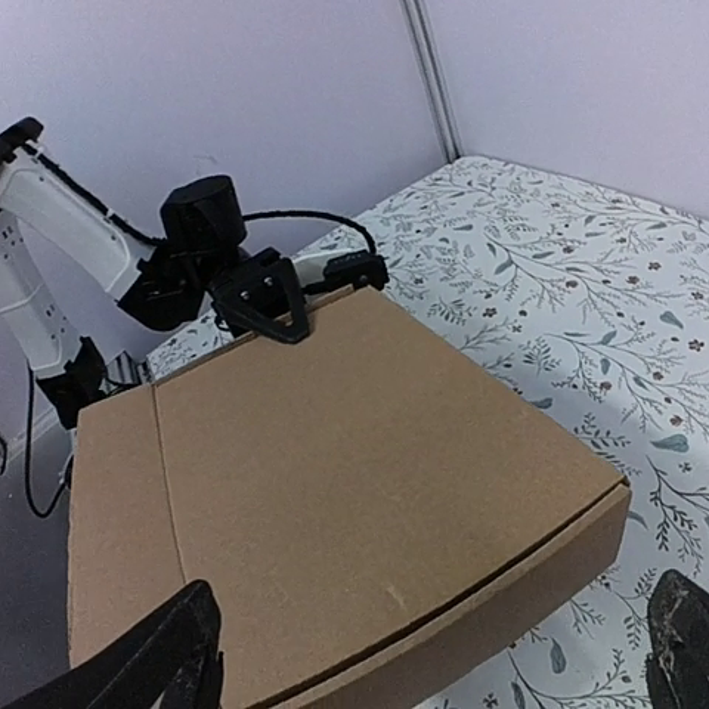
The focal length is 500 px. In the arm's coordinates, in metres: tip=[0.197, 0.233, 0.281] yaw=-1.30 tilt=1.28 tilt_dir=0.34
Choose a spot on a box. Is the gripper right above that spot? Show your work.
Box: pixel (381, 513)
Going straight down, the gripper lands: below the image
Gap right in the image ≈ -0.041 m
Gap up in the image ≈ 0.076 m
Image right, in the arm's axes = (cos(yaw), sin(yaw)) = (cos(-1.30), sin(-1.30)) = (0.267, -0.964)
Image up, in the arm's axes = (-sin(yaw), cos(yaw)) = (0.964, 0.267)
Move = gap right * image right + gap up * image up = -0.041 * (0.267, -0.964) + 0.076 * (0.964, 0.267) = (0.062, 0.060) m
New position = tip + move = (0.197, 0.233) + (0.062, 0.060) = (0.259, 0.293) m
Length of the move = sqrt(0.062^2 + 0.060^2) = 0.086 m
Lined up (within 0.02 m)? 0.086 >= 0.02, so no
